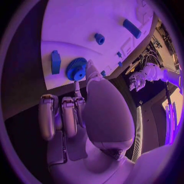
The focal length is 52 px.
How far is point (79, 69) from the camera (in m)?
0.106
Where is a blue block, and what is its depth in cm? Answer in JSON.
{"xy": [56, 62], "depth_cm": 5.3}
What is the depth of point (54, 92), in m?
0.153
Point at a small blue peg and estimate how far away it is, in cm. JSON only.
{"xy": [99, 38], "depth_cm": 6.0}
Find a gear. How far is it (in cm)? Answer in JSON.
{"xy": [76, 69], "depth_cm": 10.5}
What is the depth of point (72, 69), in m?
0.102
